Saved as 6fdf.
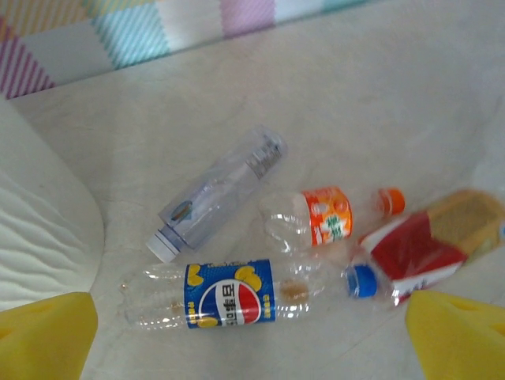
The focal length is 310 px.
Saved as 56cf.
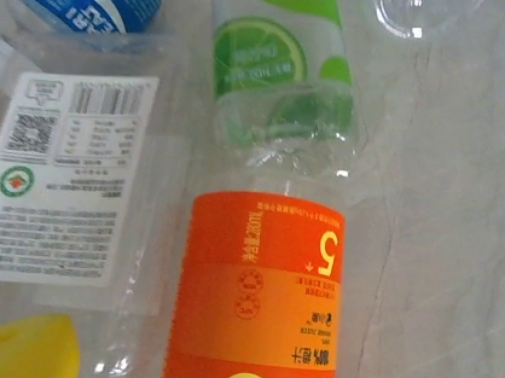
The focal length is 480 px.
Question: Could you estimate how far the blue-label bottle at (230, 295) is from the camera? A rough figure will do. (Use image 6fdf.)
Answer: 10 in

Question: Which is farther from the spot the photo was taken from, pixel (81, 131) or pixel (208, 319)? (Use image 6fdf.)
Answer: Pixel (81, 131)

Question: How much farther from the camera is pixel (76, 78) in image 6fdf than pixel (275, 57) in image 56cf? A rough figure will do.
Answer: 11 in

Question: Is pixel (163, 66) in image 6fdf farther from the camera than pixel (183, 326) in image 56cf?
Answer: Yes

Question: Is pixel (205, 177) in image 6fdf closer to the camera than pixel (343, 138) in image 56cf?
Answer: No

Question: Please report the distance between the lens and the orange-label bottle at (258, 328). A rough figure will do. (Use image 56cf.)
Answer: 6 in

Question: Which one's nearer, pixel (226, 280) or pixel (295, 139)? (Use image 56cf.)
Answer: Pixel (226, 280)

